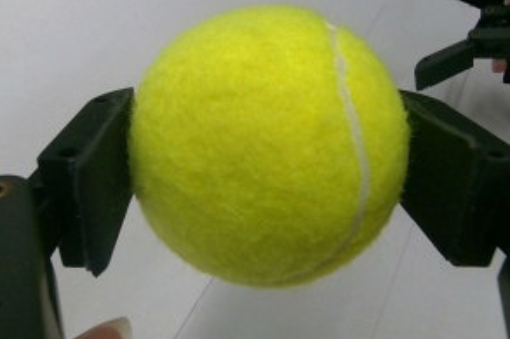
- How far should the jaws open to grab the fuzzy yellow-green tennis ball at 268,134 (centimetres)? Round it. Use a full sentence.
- The estimated width of the fuzzy yellow-green tennis ball at 268,134 is 7 centimetres.
